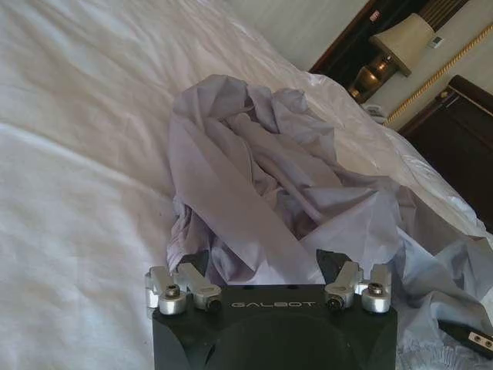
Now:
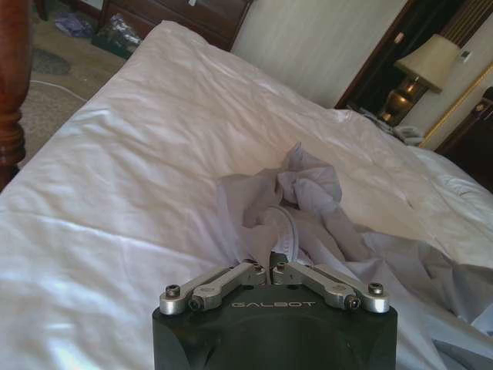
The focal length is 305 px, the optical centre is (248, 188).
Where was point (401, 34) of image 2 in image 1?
[377, 12]
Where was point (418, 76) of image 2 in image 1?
[391, 54]
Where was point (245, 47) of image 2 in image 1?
out of view
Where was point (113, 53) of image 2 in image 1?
out of view
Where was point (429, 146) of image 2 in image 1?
[392, 127]
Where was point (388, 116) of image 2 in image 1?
[356, 92]
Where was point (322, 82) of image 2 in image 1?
[293, 50]
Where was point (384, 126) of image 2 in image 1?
[354, 100]
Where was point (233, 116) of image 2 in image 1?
[202, 36]
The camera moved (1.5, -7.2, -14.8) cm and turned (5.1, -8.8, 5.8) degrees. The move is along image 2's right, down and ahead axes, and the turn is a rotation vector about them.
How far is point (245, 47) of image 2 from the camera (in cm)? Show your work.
Match in image 1: out of view, so can't triangulate
Depth ≈ 341.7 cm
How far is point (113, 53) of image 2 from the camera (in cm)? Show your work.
Match in image 1: out of view, so can't triangulate
Depth ≈ 256.4 cm
